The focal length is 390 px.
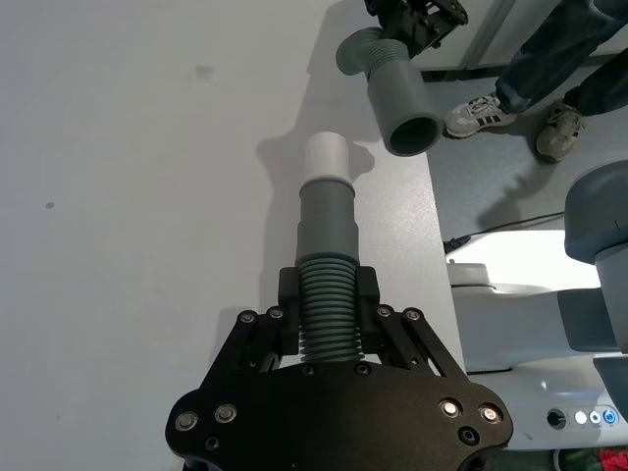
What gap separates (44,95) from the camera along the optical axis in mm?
321

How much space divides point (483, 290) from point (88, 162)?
2.110 ft

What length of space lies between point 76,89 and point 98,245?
14.3cm

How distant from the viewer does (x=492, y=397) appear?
11.1 cm

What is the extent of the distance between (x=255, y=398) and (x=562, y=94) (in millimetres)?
1500

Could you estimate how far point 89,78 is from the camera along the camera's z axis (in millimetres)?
327

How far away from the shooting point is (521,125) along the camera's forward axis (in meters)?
1.190

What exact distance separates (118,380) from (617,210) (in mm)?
469

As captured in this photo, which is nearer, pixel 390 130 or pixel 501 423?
pixel 501 423

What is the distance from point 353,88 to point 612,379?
383 mm

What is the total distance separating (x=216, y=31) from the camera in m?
0.351

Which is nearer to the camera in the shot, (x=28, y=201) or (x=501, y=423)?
(x=501, y=423)

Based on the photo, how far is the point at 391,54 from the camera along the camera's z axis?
19.7 centimetres

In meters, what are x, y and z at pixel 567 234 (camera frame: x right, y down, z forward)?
(0.292, -0.003, 0.439)

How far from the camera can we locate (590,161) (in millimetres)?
1177

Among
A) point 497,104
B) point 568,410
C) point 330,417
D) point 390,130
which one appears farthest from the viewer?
point 497,104

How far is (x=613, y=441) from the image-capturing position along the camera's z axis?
28.08 inches

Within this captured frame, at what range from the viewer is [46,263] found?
0.276 meters

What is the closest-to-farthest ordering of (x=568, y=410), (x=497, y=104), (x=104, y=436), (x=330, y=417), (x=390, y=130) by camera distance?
(x=330, y=417), (x=390, y=130), (x=104, y=436), (x=568, y=410), (x=497, y=104)

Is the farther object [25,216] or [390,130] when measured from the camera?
[25,216]

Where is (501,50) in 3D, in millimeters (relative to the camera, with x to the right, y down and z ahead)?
(557, -549, 1130)

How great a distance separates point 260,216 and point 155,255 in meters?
0.083

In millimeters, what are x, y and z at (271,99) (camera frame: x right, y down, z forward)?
(-36, -118, 333)
